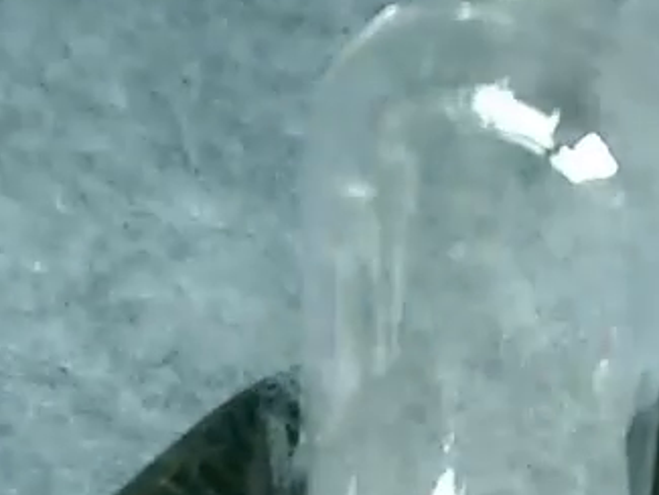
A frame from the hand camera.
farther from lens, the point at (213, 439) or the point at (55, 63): The point at (55, 63).
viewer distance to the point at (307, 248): 15 cm.
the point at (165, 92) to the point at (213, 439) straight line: 6 cm.
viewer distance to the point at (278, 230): 15 cm.
